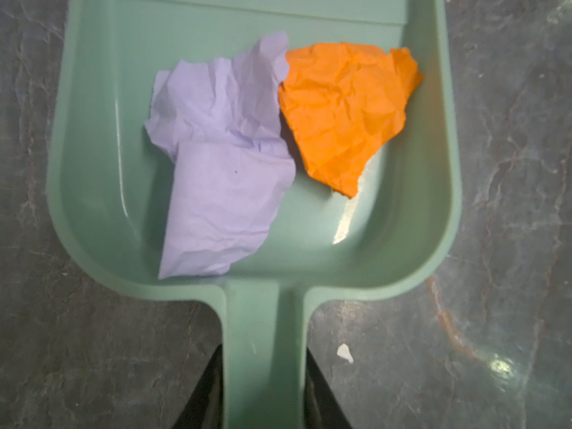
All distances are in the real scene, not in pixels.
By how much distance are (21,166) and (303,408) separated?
6.59 inches

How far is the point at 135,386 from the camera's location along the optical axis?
0.117 m

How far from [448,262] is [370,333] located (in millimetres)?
56

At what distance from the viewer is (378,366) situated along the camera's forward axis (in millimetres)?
134

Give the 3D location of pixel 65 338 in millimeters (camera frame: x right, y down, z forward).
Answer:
(-116, 60, 113)

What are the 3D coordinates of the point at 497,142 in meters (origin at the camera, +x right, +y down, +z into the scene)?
(0.114, -0.037, 0.144)

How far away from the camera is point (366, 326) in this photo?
13.3 cm

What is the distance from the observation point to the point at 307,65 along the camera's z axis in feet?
0.319

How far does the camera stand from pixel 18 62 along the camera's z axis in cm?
11.2

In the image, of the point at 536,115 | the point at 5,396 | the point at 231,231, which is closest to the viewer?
the point at 231,231

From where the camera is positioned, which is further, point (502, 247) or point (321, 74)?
point (502, 247)

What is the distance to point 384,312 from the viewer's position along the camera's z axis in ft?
0.442

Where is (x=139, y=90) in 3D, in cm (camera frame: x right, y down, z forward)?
(-6.9, -5.4, 10.6)

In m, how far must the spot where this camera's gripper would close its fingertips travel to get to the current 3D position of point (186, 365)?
0.056

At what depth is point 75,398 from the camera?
113mm

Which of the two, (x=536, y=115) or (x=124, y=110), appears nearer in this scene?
(x=124, y=110)

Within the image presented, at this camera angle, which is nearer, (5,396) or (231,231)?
(231,231)

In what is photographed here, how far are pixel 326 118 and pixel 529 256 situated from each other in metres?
0.138

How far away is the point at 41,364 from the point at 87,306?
1.46 inches

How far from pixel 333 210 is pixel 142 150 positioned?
3.68 inches

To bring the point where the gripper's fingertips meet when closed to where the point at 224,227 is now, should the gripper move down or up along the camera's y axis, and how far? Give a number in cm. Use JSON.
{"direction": "up", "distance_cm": 4.8}

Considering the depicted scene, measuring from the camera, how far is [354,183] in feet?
0.338

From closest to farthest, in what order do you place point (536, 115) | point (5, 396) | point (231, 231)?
point (231, 231) → point (5, 396) → point (536, 115)

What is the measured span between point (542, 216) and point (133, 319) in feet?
0.748

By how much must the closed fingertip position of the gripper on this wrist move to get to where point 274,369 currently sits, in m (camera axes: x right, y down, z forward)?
(0.006, -0.008, -0.020)

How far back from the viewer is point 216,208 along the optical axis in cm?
8.2

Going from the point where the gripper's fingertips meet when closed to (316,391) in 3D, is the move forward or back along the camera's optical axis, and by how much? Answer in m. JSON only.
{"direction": "back", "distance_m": 0.024}
